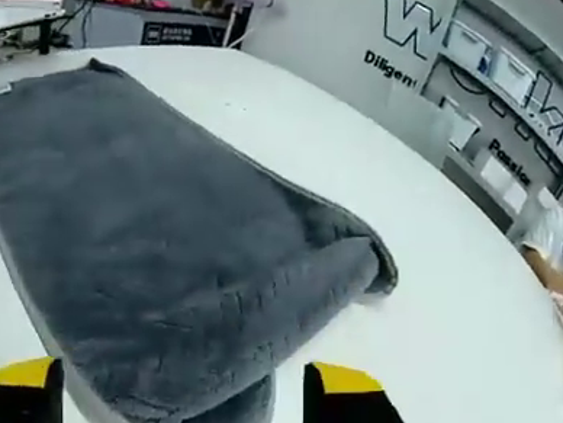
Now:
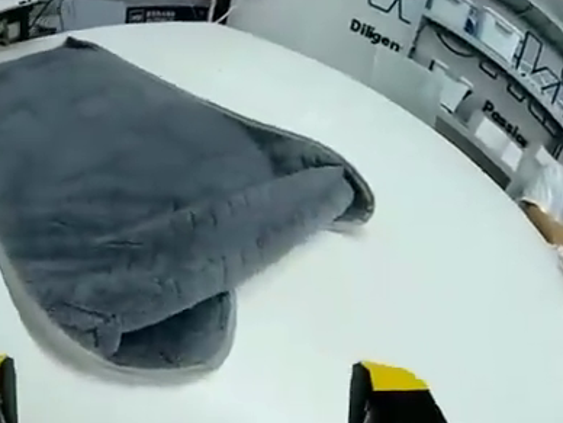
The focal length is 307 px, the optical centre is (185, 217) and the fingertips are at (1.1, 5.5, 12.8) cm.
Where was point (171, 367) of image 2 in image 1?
out of view
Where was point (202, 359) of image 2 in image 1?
out of view
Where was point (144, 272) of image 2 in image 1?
[199, 360]
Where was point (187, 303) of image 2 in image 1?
[239, 388]
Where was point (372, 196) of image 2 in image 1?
[395, 270]
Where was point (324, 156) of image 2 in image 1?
[354, 226]
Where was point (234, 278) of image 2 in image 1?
[278, 360]
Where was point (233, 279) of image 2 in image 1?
[277, 361]
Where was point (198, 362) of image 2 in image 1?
out of view
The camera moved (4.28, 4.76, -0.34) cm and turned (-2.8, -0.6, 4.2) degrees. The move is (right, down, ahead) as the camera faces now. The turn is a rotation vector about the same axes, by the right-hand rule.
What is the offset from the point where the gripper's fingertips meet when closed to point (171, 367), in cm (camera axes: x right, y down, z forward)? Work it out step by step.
Same point in image 1: out of view, so can't triangulate
Depth ≈ 16.3 cm
Right of the camera ≈ -0.8 cm
Down from the camera ≈ 8.7 cm
From the fingertips = (right, down, depth) - fingertips = (-0.8, 8.7, 16.3) - (1.1, 5.5, 12.8) = (-1.9, 3.2, 3.5) cm
Between the fingers? no
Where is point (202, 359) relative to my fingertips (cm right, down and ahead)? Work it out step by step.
Same point in image 1: out of view, so can't triangulate
Depth ≈ 16.8 cm
Right of the camera ≈ 1.0 cm
Down from the camera ≈ 8.5 cm
From the fingertips = (right, down, depth) - fingertips = (1.0, 8.5, 16.8) - (1.1, 5.5, 12.8) = (-0.1, 3.0, 4.0) cm
Between the fingers? no
